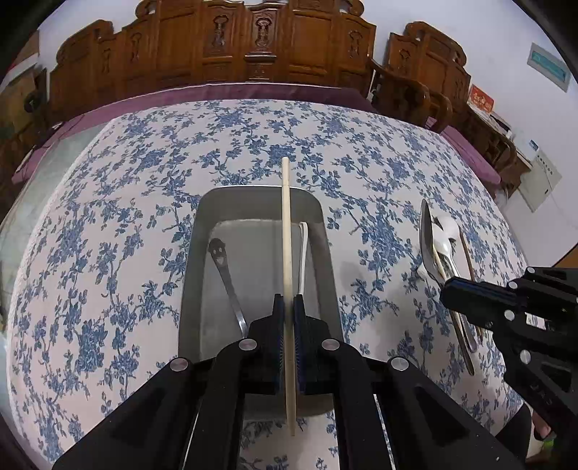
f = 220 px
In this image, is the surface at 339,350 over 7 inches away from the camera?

nope

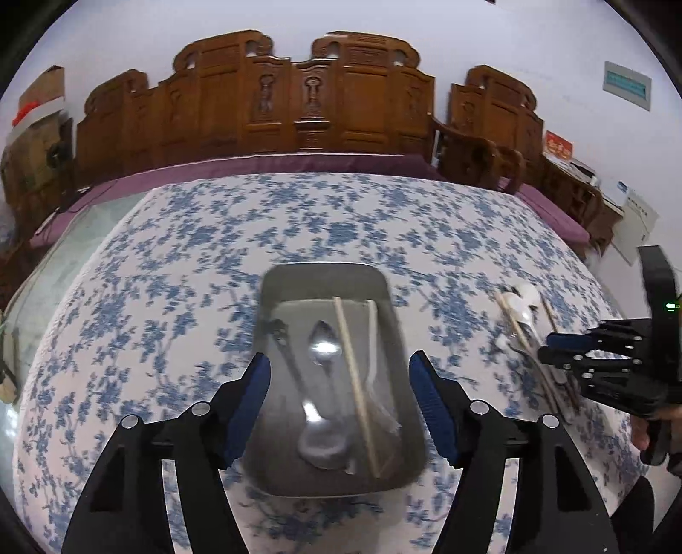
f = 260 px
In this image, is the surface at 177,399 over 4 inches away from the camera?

yep

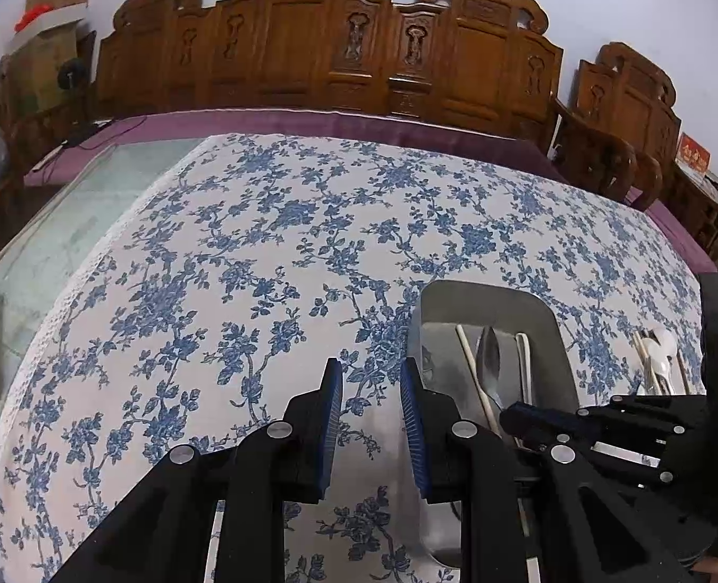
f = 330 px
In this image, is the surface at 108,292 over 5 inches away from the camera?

yep

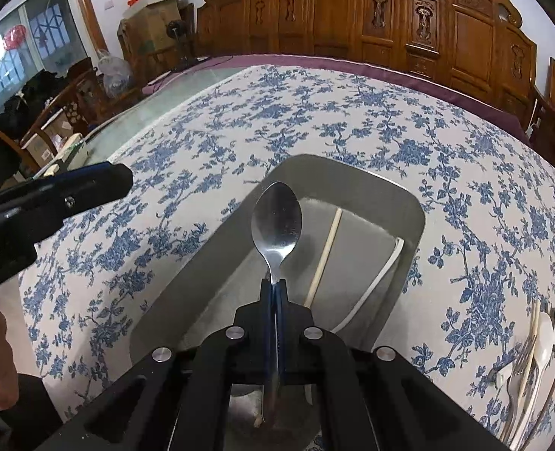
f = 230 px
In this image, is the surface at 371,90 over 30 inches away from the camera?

nope

